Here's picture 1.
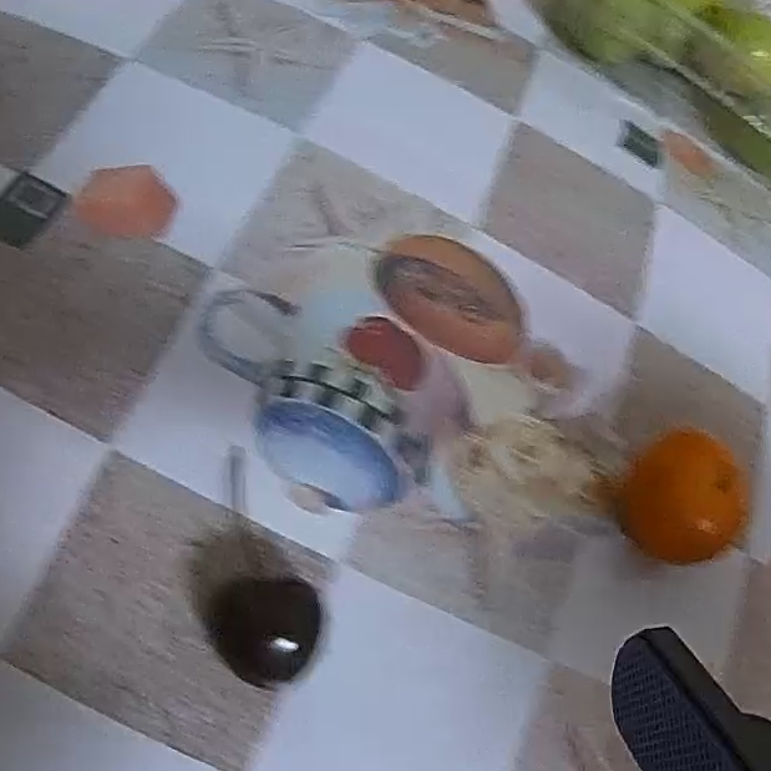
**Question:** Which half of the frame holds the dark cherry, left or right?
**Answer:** left

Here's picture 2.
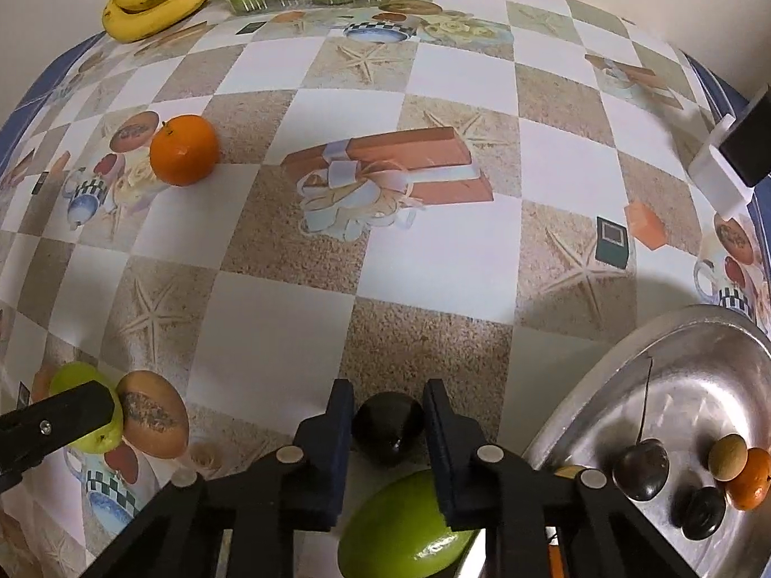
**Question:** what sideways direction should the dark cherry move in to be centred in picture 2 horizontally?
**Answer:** left

